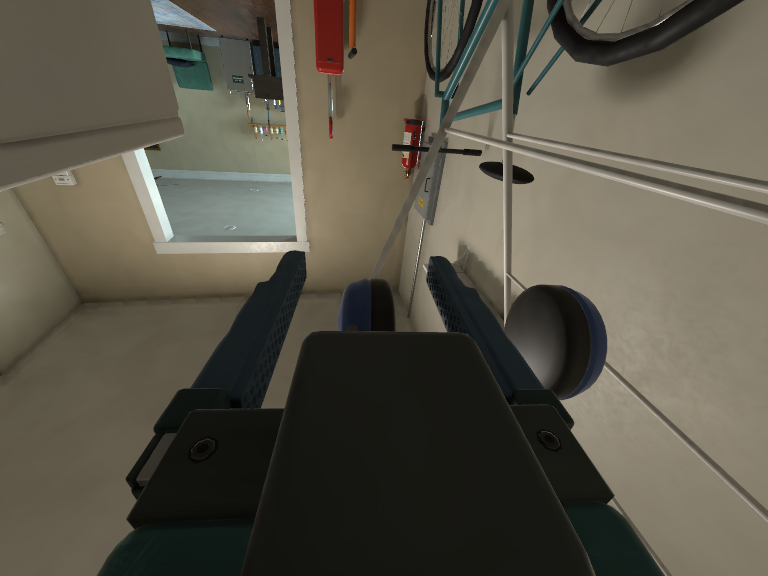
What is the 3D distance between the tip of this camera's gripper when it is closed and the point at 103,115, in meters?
0.226

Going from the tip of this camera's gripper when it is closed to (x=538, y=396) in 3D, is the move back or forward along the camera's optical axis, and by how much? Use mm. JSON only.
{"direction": "back", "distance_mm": 89}

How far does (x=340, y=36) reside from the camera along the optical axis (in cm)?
195.3

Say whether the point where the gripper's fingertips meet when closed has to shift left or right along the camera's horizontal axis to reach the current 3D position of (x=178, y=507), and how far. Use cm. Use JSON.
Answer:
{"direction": "left", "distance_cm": 2.2}

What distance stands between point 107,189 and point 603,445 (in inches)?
143.09

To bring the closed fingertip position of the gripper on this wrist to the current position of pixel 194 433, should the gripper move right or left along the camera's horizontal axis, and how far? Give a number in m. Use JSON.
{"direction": "left", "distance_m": 0.027}

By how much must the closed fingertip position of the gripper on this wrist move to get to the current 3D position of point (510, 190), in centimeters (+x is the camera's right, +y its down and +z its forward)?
(21.2, -14.3, 28.7)

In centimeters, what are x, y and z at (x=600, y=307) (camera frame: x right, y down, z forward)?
(72.3, 6.5, 95.1)

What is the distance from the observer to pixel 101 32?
206 mm

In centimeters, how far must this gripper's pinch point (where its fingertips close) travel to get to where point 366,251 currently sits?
302.9

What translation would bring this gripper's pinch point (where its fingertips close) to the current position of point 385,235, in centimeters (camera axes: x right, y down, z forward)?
(2.6, -56.0, 293.5)

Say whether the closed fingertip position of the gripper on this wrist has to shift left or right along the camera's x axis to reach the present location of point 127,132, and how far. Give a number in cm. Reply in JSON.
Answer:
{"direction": "left", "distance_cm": 19.8}

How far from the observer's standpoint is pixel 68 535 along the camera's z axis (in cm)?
142.8

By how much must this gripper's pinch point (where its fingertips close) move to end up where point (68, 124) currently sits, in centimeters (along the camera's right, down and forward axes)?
(-18.6, -8.9, 0.8)

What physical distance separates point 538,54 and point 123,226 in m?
3.314

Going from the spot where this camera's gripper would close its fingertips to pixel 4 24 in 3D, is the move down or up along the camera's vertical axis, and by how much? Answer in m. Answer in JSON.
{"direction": "up", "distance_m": 0.119}

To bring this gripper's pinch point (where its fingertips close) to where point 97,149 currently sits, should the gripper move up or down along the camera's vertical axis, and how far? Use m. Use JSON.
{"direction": "up", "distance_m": 0.084}

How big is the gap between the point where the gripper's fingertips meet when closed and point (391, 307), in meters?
0.029

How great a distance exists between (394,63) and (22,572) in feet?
12.145

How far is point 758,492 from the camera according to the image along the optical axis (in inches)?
24.18
